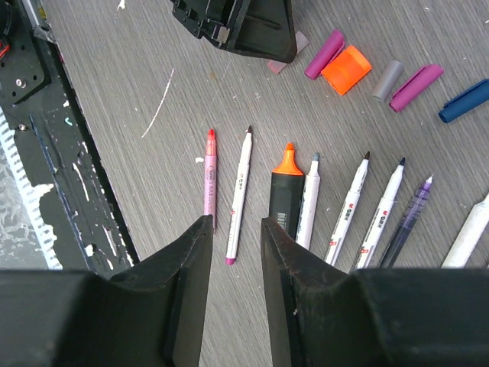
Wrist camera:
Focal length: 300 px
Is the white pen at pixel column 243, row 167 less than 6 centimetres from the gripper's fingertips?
no

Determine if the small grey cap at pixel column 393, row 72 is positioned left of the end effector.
no

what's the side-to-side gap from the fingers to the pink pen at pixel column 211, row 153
2.6 centimetres left to line up with the pink pen at pixel column 211, row 153.

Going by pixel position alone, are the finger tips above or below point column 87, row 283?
In the picture, the finger tips are above point column 87, row 283.

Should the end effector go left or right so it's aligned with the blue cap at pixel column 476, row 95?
Right, I think.

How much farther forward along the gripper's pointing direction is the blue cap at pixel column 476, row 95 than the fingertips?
10.9 centimetres along the approach axis.

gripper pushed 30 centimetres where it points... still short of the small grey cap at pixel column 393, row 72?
no

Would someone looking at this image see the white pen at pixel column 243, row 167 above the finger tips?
Yes.

